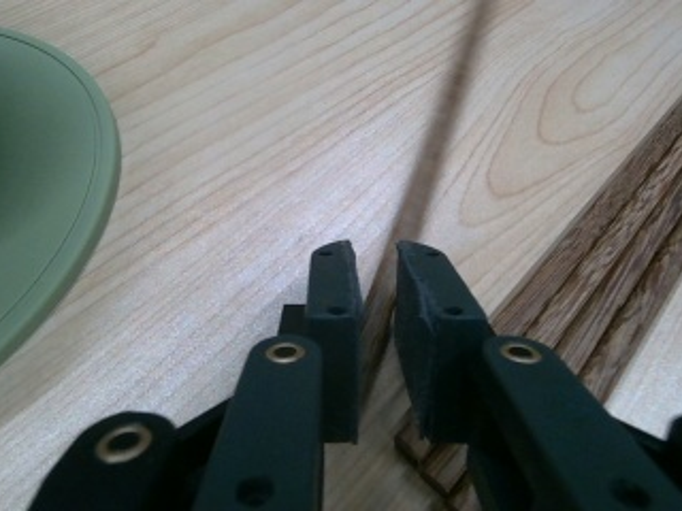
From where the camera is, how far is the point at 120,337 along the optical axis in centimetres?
11.8

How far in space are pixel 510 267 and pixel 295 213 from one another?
0.07m

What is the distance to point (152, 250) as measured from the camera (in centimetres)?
14.1

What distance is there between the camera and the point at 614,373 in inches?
5.28

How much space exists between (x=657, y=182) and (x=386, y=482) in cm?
15.0

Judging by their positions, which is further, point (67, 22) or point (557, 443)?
point (67, 22)

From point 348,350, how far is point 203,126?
0.14m

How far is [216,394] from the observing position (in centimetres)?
11.6

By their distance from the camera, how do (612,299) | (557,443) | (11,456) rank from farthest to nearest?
(612,299) > (11,456) > (557,443)

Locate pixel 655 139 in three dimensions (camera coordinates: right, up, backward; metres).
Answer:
(0.127, 0.047, -0.189)

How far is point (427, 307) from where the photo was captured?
8.2cm

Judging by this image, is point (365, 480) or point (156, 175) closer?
point (365, 480)

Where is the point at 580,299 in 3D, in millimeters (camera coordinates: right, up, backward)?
(75, -14, -147)

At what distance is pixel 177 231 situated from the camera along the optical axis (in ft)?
0.49

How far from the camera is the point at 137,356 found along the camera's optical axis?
4.55 inches

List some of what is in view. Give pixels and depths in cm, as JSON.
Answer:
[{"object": "green saucer", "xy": [5, 245], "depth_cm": 12.2}]

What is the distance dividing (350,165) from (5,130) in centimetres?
11.8

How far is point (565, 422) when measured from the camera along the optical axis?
0.06 meters
